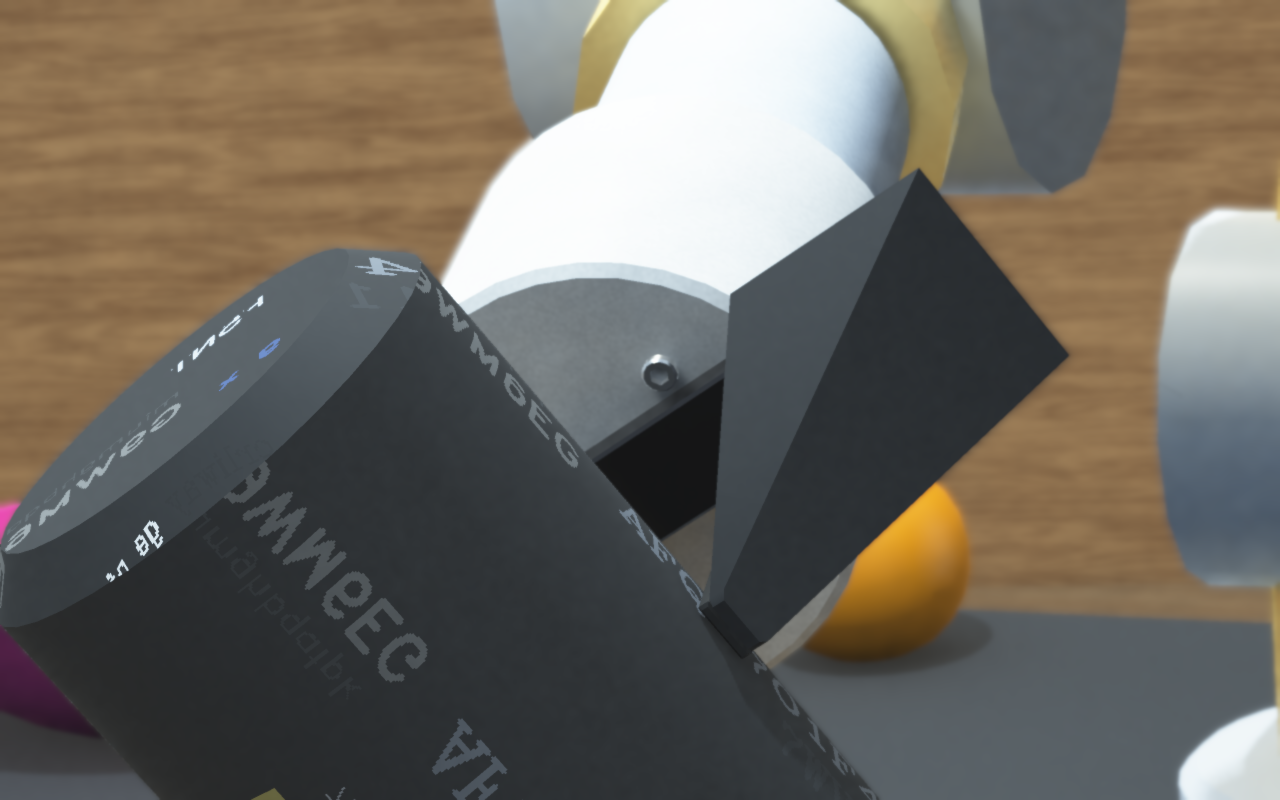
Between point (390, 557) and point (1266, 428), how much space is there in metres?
0.45

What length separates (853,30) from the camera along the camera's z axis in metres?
0.68

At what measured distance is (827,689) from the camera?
114.6cm

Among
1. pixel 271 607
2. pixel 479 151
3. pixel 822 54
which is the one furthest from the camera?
pixel 479 151

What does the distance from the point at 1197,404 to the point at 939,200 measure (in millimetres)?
367

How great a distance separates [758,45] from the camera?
2.154 ft

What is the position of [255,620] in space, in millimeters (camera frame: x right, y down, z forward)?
(-43, 25, 469)

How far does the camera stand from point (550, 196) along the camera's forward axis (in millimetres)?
589

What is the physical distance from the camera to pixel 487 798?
47.6 cm

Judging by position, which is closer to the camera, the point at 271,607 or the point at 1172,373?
the point at 271,607

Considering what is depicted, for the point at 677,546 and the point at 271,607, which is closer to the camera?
the point at 271,607

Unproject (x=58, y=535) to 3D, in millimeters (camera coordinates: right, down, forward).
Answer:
(-66, 15, 477)

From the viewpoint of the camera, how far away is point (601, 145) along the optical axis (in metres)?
0.60

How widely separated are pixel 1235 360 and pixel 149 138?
367.2 cm

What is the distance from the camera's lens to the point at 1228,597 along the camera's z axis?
14.086 feet

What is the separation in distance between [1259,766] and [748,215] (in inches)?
15.39

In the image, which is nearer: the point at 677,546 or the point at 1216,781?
the point at 677,546

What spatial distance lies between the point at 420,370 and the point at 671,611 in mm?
43

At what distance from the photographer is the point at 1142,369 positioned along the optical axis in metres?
4.32

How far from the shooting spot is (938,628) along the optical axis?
1.16 meters

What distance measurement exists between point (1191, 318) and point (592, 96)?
24.1cm

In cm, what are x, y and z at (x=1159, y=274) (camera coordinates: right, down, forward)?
(53.2, -12.8, 429.1)

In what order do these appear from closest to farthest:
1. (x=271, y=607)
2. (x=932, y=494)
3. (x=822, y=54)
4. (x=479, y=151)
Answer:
(x=271, y=607), (x=822, y=54), (x=932, y=494), (x=479, y=151)
